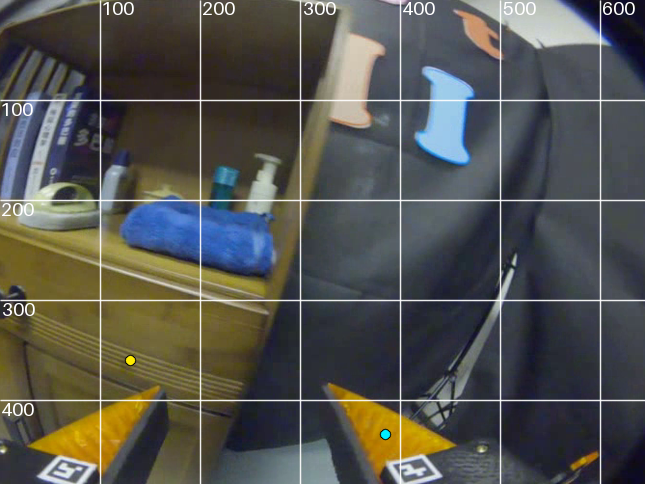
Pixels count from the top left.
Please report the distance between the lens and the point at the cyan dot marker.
Approximately 0.093 meters.
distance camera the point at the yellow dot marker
Approximately 0.253 meters.
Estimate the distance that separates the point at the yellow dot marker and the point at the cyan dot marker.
Approximately 0.275 meters.
